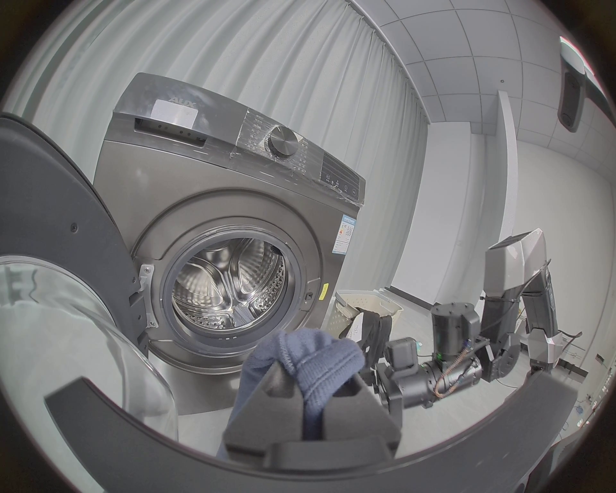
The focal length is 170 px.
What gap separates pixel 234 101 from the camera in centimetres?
21.9

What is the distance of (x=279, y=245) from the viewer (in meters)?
0.361

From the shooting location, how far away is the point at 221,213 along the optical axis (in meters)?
0.277

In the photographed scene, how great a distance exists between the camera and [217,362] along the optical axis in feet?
1.115

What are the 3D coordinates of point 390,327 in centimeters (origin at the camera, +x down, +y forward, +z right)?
(43.3, 77.0, 43.7)

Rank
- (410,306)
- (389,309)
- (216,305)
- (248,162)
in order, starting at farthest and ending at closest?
1. (410,306)
2. (389,309)
3. (216,305)
4. (248,162)

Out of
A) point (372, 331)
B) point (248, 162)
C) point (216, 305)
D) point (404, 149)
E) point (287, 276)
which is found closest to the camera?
point (248, 162)

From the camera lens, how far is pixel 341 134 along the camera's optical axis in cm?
106.7

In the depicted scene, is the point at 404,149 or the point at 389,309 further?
the point at 404,149

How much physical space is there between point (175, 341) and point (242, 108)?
0.481m

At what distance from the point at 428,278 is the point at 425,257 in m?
0.294

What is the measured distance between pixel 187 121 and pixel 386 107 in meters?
1.876

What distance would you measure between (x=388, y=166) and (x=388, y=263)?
120.5 centimetres

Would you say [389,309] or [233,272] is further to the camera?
[389,309]

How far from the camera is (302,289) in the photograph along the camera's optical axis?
44.4 cm

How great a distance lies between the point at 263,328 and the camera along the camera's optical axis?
44.4 centimetres

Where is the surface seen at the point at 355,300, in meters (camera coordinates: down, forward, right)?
(0.346, 0.996, 0.300)

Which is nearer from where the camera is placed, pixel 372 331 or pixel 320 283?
pixel 320 283

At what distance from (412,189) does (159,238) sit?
2.527m

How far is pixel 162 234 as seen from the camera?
0.728 feet

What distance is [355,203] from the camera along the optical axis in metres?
0.456

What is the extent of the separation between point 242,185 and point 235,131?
94mm

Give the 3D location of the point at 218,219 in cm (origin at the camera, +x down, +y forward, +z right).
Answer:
(-4.6, 27.8, -16.1)
